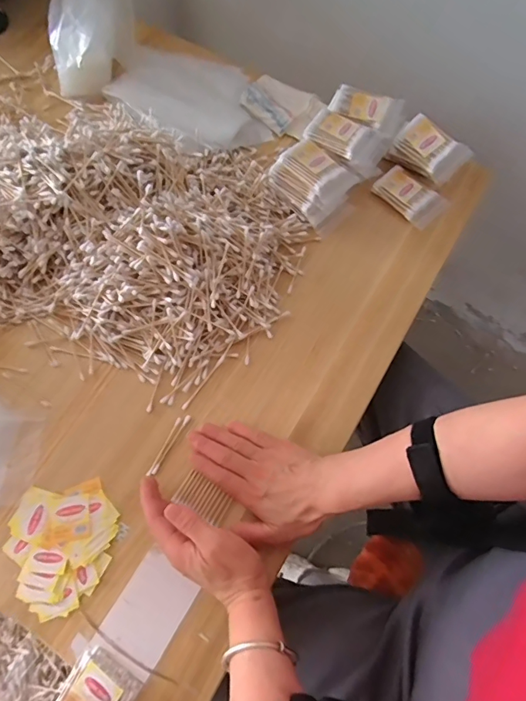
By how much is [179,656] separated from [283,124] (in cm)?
63.2

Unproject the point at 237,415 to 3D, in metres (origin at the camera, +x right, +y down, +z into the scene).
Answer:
(-0.028, 0.071, 0.484)

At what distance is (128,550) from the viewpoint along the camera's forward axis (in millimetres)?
438

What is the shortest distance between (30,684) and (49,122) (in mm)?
854

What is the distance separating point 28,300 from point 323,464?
392 millimetres

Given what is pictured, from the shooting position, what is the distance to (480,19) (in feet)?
1.561

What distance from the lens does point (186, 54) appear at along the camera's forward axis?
0.660 metres

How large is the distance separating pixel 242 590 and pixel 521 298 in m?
0.684

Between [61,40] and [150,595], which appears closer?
[150,595]

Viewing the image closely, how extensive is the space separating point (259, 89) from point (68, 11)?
0.263m

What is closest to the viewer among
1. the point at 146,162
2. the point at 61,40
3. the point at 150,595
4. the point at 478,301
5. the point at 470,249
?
the point at 150,595

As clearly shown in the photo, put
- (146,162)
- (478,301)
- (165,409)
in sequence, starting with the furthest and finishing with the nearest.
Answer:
(478,301) → (146,162) → (165,409)

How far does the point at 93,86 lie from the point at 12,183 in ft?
0.748

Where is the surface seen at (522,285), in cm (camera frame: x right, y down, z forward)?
(43.6, -11.0, 75.0)

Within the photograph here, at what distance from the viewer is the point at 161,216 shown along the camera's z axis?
1.629 feet

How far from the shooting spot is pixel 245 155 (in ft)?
1.963

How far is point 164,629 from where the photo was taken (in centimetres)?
41.4

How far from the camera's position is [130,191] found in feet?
1.722

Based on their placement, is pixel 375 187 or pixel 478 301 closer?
pixel 375 187

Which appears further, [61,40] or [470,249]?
[470,249]

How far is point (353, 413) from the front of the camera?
0.502m

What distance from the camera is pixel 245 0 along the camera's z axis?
2.386 ft

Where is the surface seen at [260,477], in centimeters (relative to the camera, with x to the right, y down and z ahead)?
(-0.3, 12.5, 44.1)
